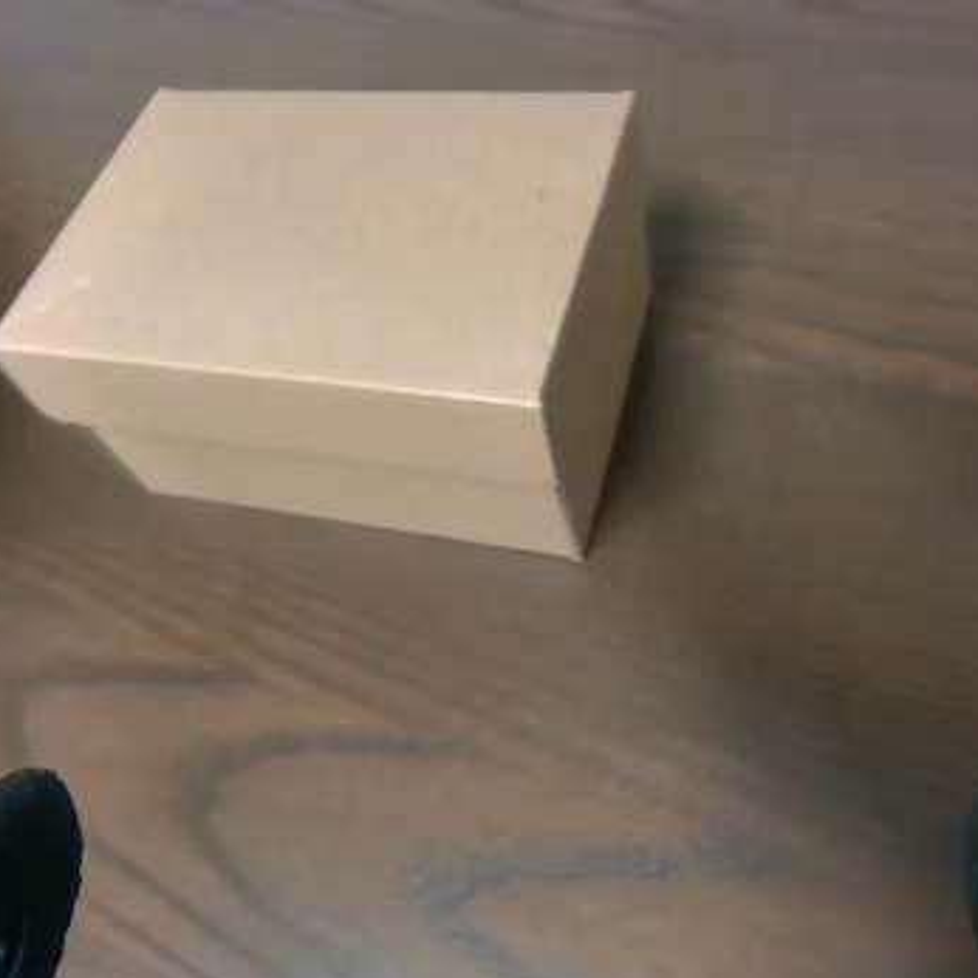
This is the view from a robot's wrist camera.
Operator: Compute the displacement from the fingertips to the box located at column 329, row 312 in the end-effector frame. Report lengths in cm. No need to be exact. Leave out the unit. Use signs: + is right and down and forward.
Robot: -6, -1, 21
